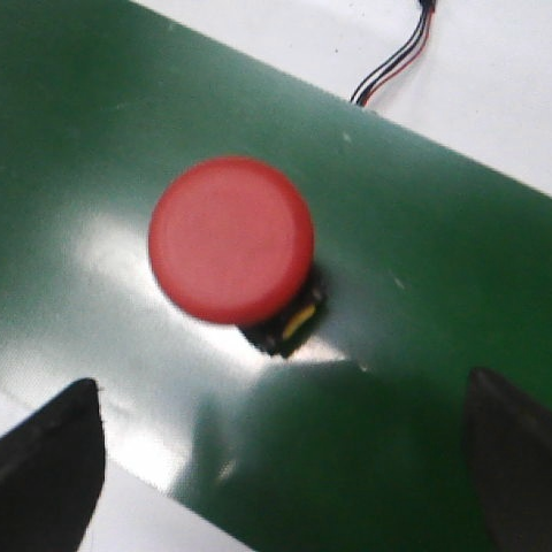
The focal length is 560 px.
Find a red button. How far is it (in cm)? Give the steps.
Location: (230, 242)
Edge pixels: (223, 322), (239, 157)
Size in pixels = √((239 - 223)² + (322 - 157)²) = 166 px
Actual size ≈ 3.7 cm
Depth = focal length · actual size / size in pixels = 560 · 3.7 / 166 = 12.5 cm
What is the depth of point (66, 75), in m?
0.23
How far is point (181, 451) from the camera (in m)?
0.19
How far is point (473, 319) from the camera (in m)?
0.19
